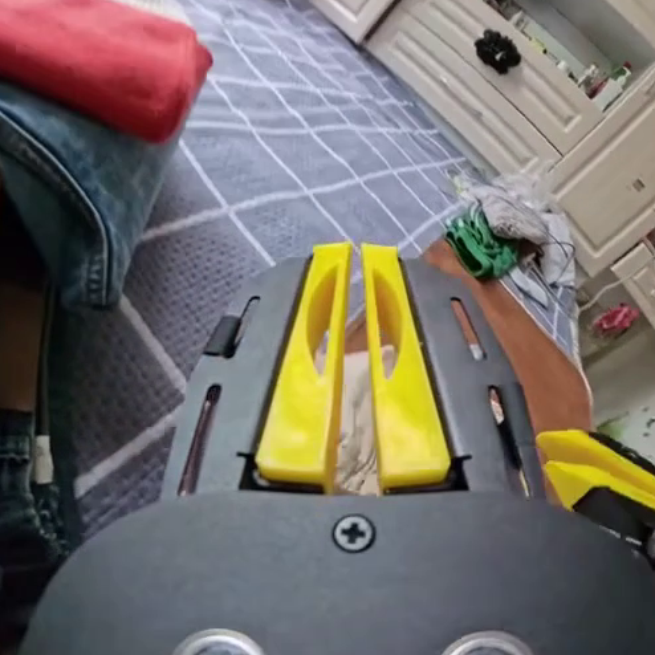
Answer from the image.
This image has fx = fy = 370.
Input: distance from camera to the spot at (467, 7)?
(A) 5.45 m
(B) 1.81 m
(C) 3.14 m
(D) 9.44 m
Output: B
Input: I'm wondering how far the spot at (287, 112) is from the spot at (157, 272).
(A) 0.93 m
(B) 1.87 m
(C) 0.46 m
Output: A
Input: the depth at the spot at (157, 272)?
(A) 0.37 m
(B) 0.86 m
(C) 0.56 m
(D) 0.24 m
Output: C
